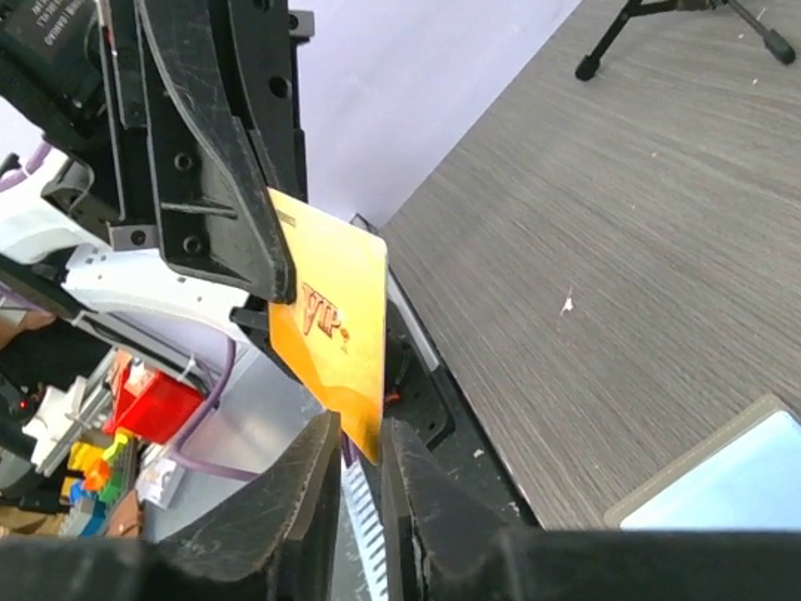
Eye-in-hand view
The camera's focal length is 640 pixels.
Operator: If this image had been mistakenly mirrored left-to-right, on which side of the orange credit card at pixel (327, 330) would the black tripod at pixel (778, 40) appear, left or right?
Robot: Left.
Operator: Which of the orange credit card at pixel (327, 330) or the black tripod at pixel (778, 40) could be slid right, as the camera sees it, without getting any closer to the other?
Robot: The black tripod.
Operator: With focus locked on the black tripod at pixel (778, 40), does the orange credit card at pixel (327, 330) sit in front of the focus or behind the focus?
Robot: In front of the focus.
